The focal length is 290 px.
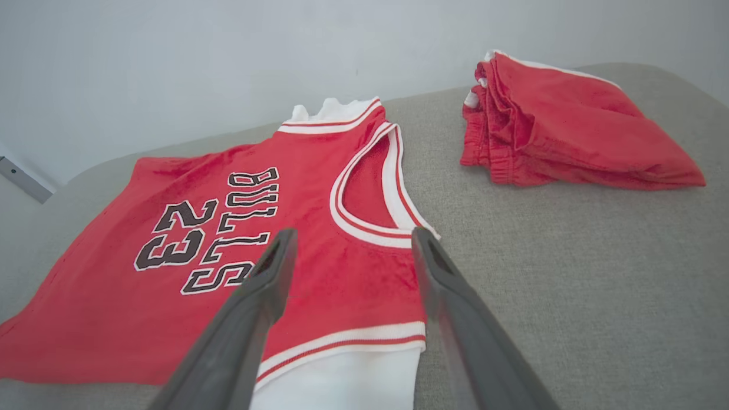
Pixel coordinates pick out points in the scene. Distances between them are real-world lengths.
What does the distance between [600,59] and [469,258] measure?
507 mm

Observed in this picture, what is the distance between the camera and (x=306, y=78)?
21.86 inches

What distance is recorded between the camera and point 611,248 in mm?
194

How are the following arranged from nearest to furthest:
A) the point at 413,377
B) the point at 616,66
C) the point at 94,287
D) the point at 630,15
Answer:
the point at 413,377 → the point at 94,287 → the point at 616,66 → the point at 630,15

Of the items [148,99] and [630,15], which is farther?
[148,99]

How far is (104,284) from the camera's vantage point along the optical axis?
283 millimetres

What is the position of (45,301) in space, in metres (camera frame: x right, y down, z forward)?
(-0.343, 0.104, 0.291)

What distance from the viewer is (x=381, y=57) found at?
20.24 inches

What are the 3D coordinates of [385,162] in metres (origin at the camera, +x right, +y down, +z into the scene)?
(0.022, -0.043, 0.297)

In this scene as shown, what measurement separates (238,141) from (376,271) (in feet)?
1.08

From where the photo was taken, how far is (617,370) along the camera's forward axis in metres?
0.15

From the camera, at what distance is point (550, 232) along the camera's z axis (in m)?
0.21

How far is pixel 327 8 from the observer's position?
467mm

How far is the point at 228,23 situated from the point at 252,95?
0.13 metres

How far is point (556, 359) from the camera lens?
162 millimetres

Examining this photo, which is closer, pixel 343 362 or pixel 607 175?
pixel 343 362

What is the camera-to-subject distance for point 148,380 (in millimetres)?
212

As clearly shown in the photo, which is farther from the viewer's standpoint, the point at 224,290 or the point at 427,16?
the point at 427,16

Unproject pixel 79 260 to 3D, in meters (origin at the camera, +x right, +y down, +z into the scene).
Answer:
(-0.326, 0.063, 0.316)

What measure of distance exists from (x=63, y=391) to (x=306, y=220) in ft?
0.82

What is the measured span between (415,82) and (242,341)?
0.56 metres

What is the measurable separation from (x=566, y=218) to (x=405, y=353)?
0.15 m

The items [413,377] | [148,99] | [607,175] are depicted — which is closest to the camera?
[413,377]
